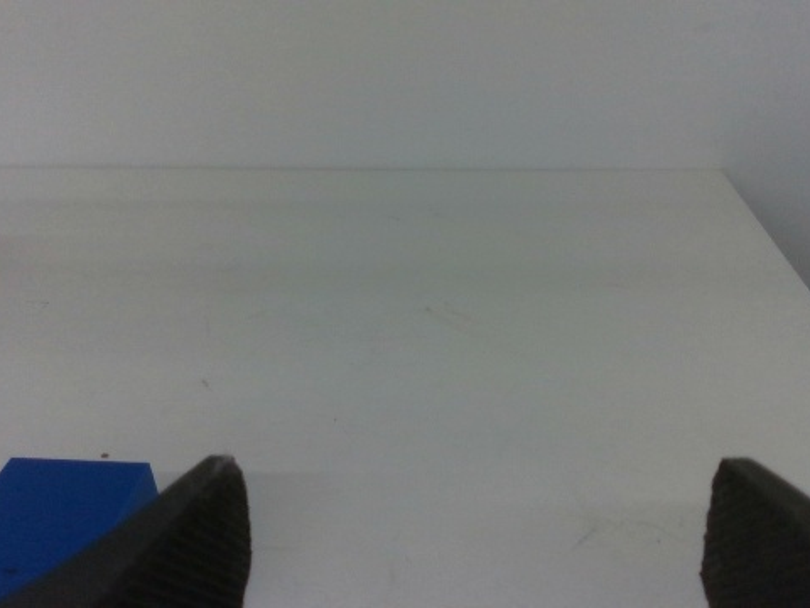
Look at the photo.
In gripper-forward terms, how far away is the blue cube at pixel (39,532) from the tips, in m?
About 0.098 meters

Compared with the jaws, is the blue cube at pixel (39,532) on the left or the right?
Left

